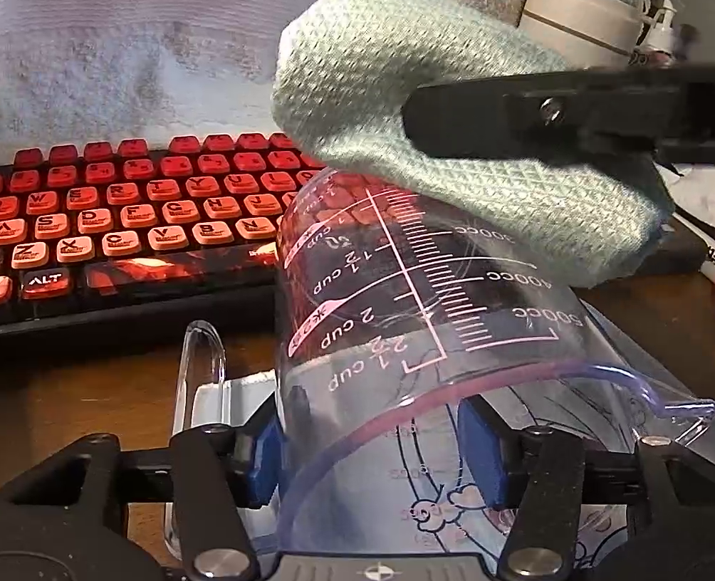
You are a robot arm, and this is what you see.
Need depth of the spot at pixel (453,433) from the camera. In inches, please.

6.7 in

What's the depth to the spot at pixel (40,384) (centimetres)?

15.3 cm

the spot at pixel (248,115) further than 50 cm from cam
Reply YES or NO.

NO

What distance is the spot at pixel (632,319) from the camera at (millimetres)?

263 mm

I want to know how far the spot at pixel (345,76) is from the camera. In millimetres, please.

116 mm

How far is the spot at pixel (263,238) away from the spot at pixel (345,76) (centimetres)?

10.2 cm

